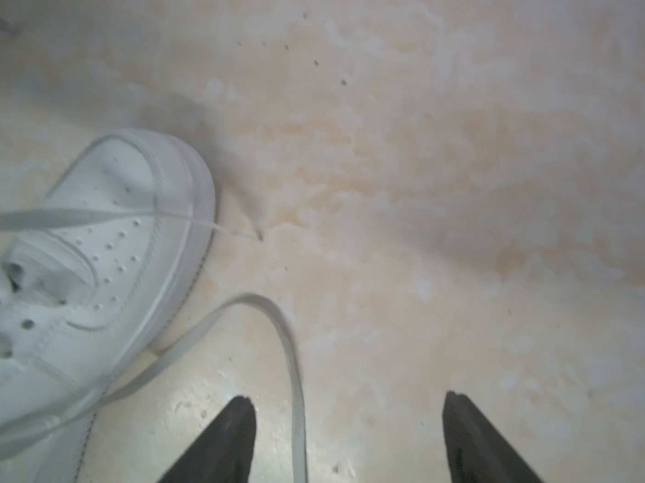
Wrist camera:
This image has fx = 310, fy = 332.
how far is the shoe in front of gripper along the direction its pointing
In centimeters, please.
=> 2.7
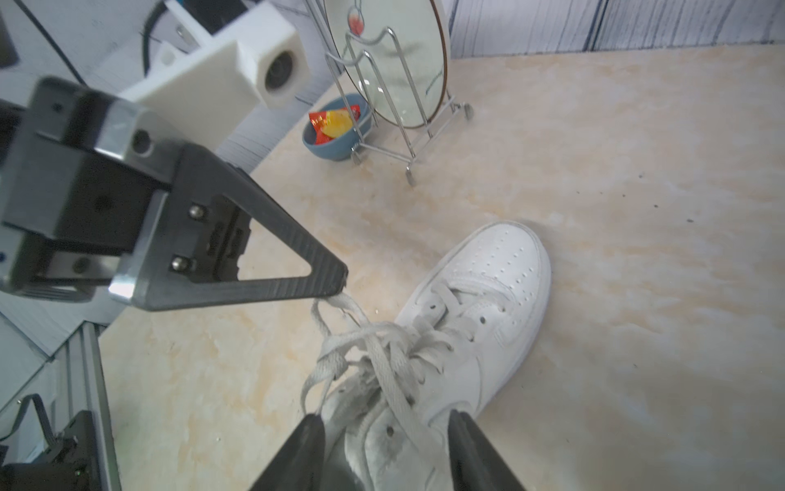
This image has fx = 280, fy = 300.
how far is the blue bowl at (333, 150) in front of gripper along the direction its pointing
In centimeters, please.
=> 36.4
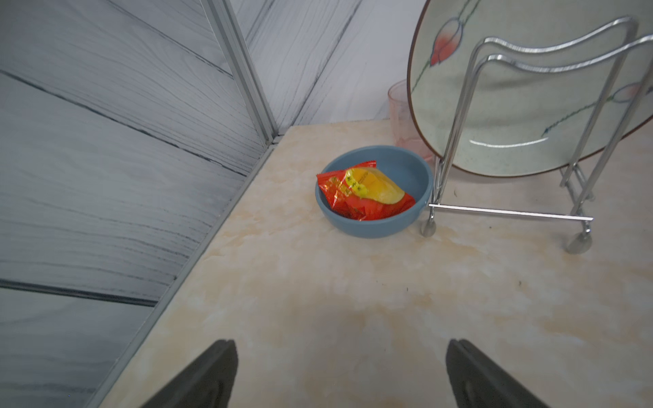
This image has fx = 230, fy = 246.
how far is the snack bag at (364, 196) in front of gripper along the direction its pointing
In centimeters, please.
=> 13.8
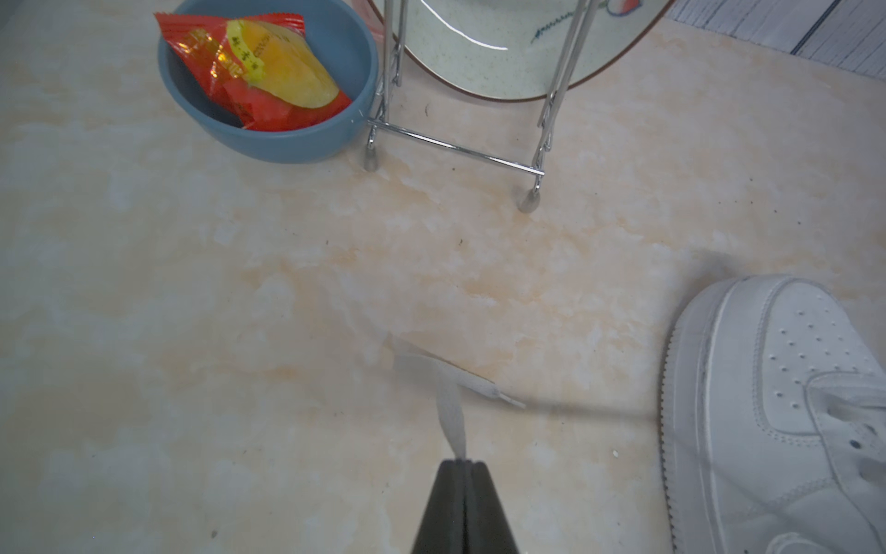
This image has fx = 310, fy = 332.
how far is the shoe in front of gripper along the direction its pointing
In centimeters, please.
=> 6.0
